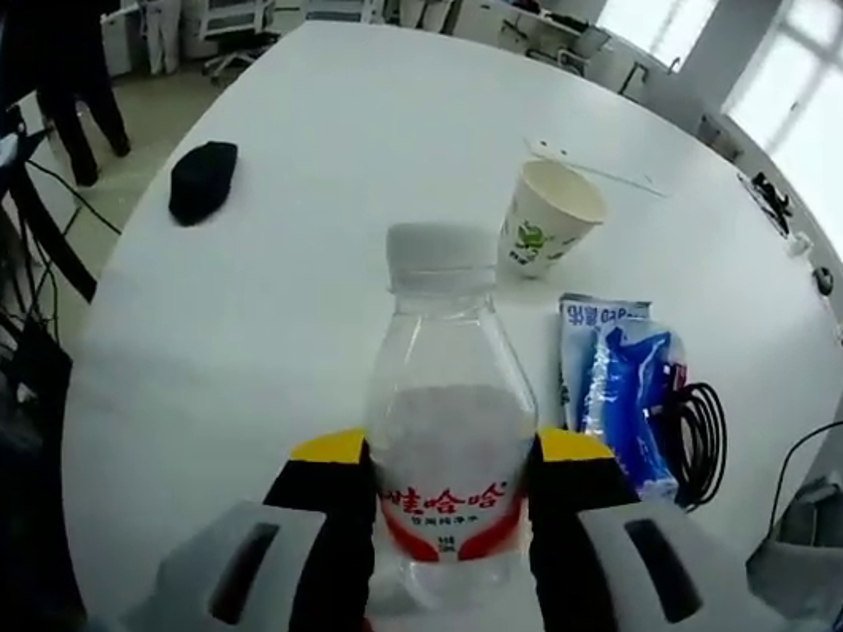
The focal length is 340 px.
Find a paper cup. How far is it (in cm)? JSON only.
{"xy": [556, 207], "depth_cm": 21.4}
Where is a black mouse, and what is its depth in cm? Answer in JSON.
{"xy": [204, 175], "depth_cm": 21.4}
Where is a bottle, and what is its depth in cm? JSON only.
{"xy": [450, 402], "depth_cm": 8.2}
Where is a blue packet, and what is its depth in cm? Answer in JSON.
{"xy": [634, 370], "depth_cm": 21.9}
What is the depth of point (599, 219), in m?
0.23
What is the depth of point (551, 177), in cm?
24.4
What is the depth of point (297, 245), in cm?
23.7
